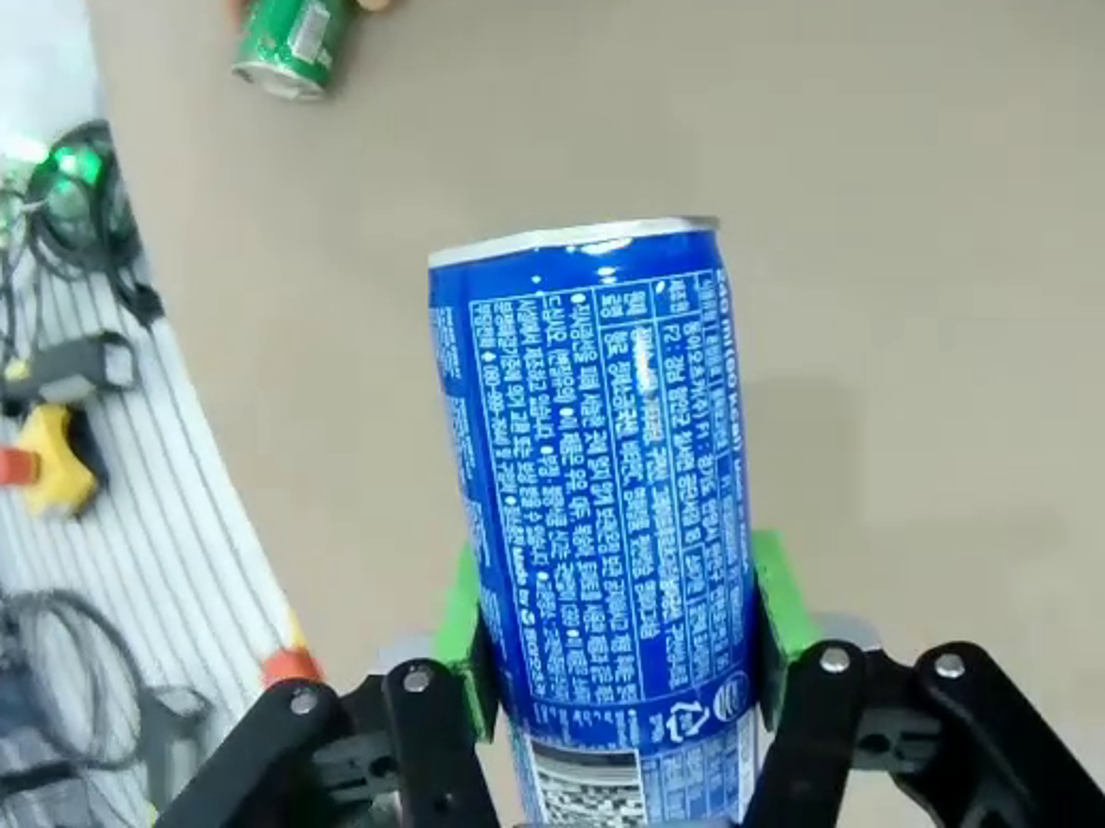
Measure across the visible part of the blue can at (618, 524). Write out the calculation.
True span: about 4.3 cm
Edge pixels: (471, 543), (748, 509)
Span in the image = sqrt((748 - 471)^2 + (543 - 509)^2) = 279 px
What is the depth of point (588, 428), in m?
0.10
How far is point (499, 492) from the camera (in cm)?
11.0
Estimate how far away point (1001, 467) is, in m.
0.24
